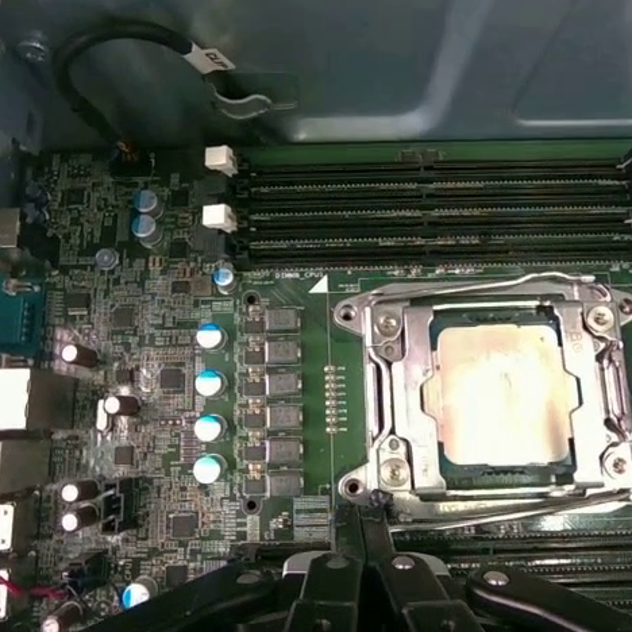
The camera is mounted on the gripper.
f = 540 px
Before I do anything, I need to know how wide the cpu is.
[a] 2 inches [b] 4 inches [c] 3 inches [d] 6 inches
a
What is the distance between the cpu at pixel (497, 392) and the motherboard at pixel (284, 392), measured point to point?
[a] 4 inches [b] 1 inch [c] 2 inches [d] 3 inches
d
